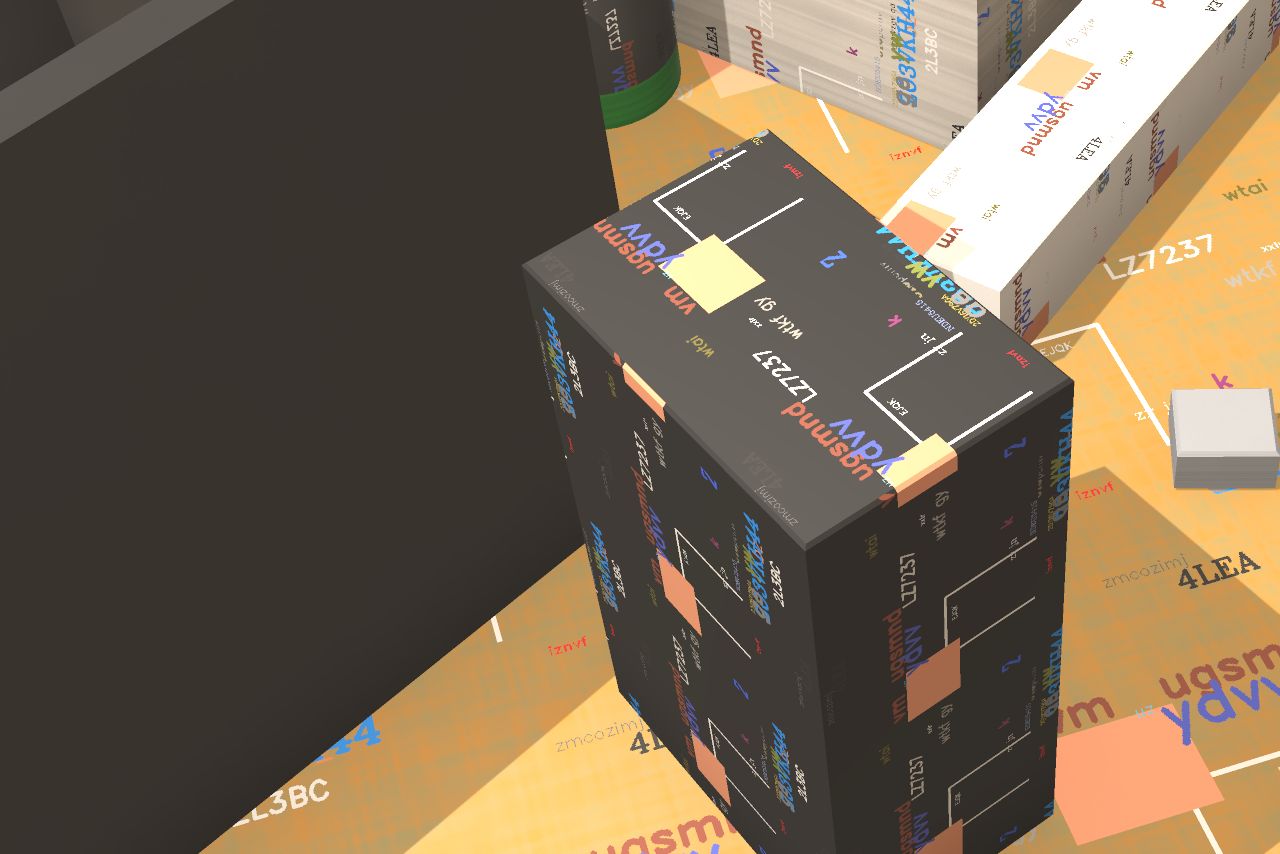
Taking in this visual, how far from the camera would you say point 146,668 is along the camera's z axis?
1.602 feet

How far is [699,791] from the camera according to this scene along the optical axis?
1.747 ft

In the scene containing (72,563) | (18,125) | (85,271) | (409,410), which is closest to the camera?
(18,125)

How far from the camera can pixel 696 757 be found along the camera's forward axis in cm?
52.0

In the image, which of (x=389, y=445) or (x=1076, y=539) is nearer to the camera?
(x=389, y=445)

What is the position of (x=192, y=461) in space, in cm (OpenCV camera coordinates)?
(-9.9, 0.8, 46.4)

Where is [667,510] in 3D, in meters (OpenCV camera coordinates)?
(0.006, 0.017, 0.437)

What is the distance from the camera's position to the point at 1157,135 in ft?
2.081

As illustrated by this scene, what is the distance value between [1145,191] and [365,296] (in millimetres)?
280

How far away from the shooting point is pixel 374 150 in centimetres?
45.5

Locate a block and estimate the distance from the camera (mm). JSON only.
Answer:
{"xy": [1223, 438], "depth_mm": 567}

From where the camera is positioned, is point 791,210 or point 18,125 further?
point 791,210

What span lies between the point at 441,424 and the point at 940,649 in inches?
5.87

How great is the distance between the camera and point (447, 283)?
49.3 centimetres

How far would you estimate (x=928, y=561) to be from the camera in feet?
1.332

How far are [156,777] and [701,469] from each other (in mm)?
185

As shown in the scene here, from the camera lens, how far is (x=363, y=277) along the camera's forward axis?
1.550 feet

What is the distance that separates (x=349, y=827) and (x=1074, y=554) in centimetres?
20.6
